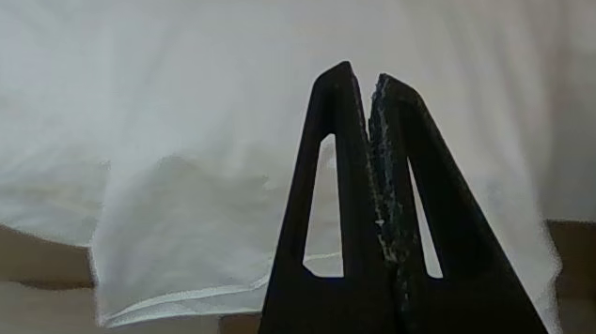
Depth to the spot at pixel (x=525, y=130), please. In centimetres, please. 43.1
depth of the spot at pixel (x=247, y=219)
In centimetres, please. 50.5
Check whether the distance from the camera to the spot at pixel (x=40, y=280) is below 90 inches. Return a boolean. true
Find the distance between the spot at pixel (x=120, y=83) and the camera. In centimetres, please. 52.6
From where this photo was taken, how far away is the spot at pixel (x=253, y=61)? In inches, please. 18.3
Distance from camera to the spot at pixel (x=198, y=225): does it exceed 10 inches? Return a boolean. true
